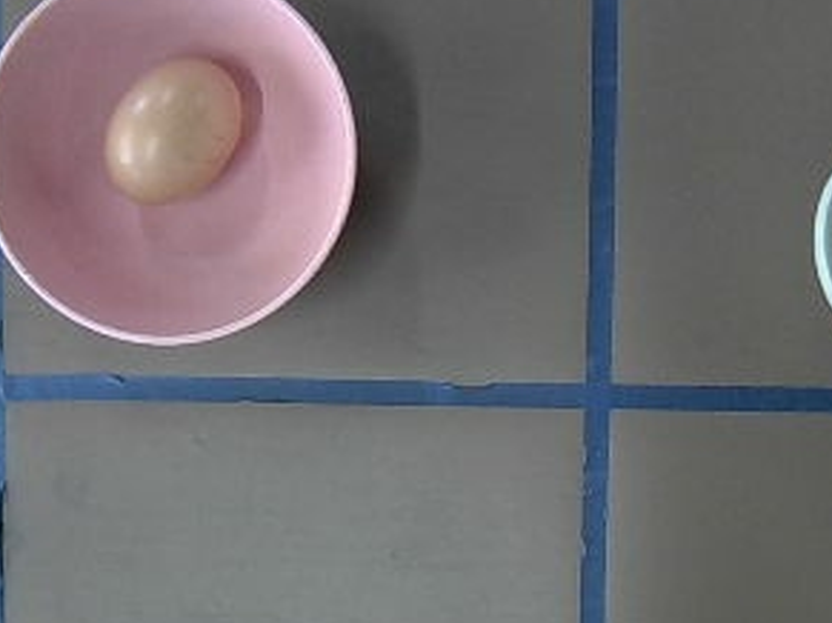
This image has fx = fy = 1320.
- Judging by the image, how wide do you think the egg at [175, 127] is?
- Roughly 2.4 inches.
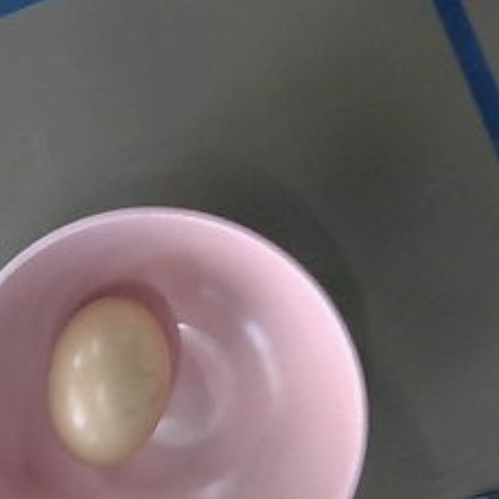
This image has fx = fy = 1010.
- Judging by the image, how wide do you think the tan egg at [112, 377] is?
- Roughly 1.7 inches.
